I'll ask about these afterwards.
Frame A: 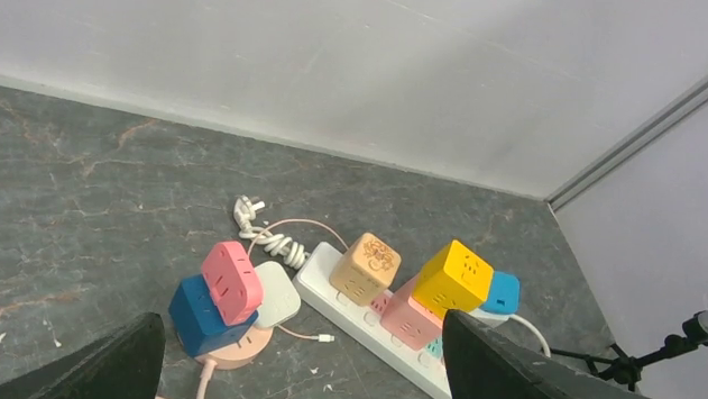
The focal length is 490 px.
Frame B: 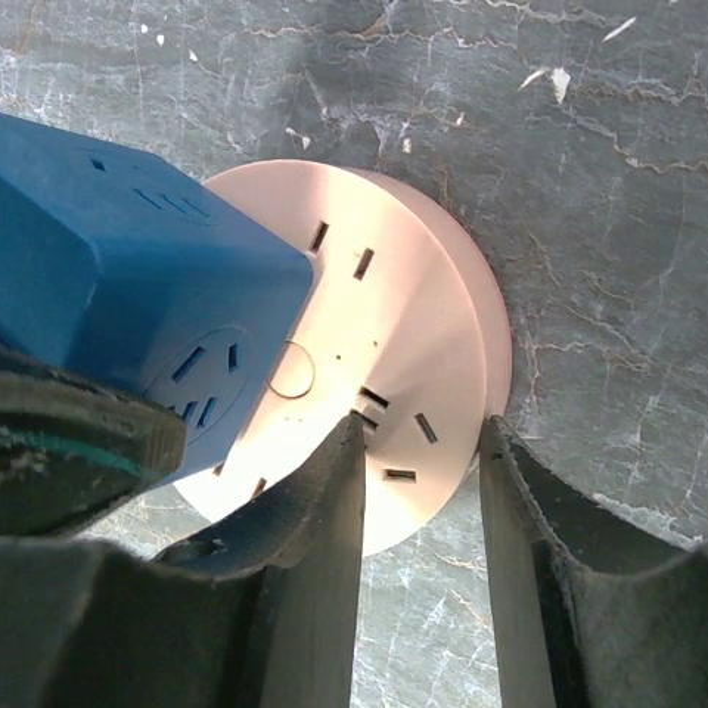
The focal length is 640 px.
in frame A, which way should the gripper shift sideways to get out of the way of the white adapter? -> right
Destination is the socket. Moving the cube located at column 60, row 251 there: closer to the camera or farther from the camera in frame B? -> farther
